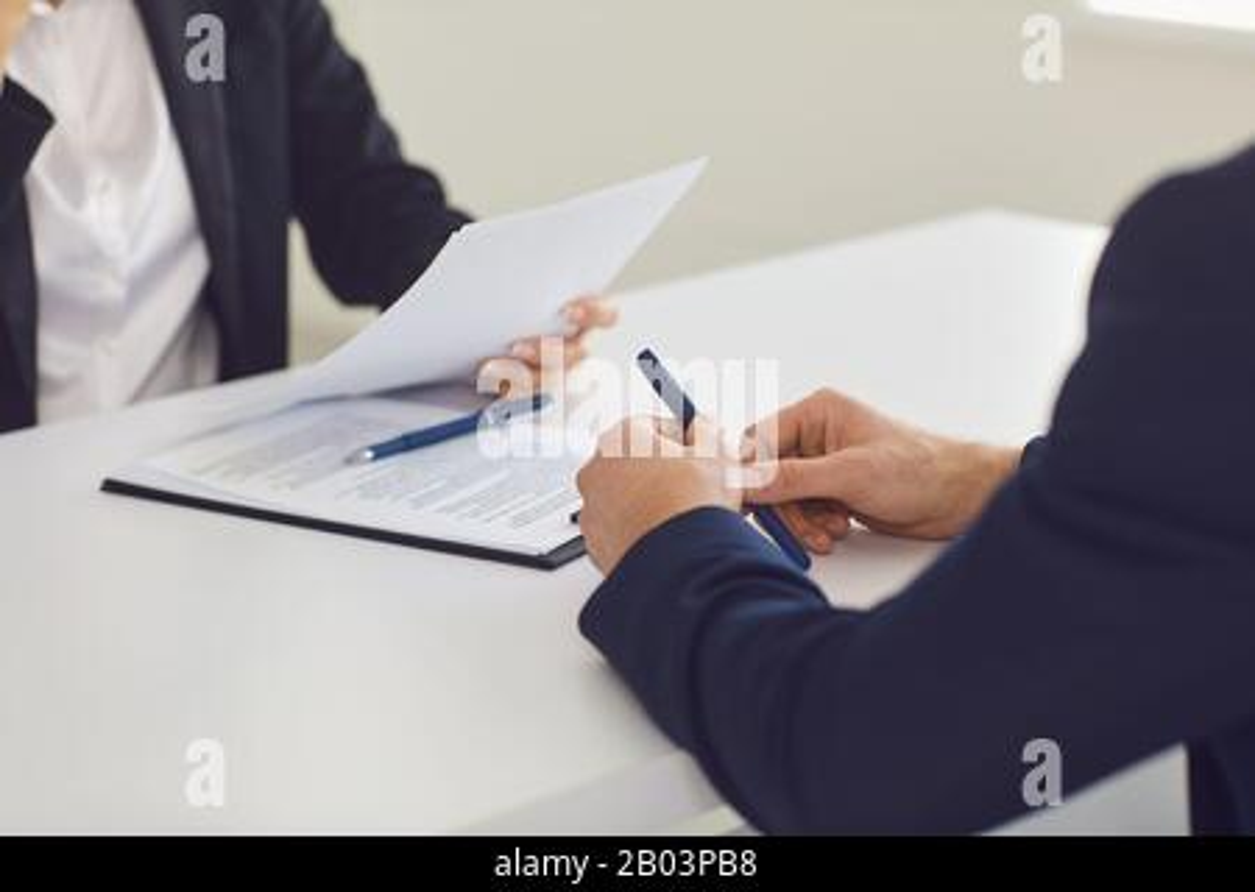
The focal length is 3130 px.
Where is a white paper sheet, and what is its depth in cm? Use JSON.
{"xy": [383, 489], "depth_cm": 178.2}
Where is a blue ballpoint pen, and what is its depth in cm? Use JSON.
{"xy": [687, 419], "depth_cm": 170.6}
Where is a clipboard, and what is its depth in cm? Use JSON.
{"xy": [347, 528], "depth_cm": 172.3}
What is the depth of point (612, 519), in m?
1.58
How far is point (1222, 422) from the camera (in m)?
1.32
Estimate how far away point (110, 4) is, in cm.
232.2
